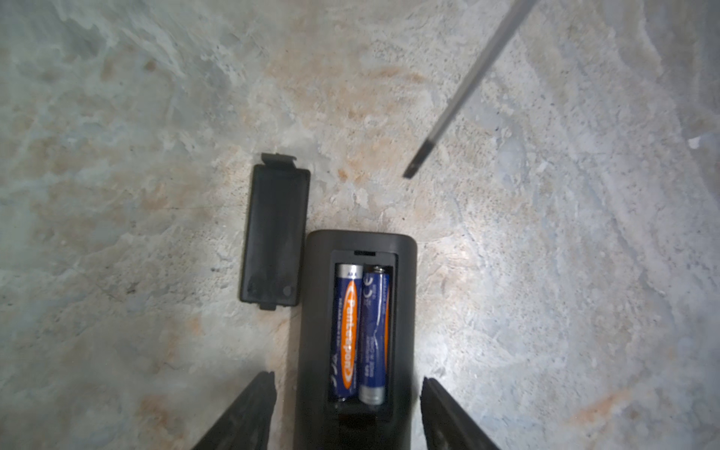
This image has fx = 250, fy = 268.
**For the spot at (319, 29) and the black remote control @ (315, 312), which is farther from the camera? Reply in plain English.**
The spot at (319, 29) is the farther one.

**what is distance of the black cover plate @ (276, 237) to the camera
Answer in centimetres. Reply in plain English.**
10.5 cm.

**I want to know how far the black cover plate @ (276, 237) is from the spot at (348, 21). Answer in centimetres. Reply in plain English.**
9.9 cm

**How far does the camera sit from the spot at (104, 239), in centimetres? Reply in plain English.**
Estimated at 10.3 cm.

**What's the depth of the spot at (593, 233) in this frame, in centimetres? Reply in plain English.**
The depth is 11.7 cm.

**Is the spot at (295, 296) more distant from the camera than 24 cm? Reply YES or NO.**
NO

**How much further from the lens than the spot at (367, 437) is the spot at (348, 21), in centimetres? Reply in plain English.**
Roughly 3.0 cm farther from the camera.

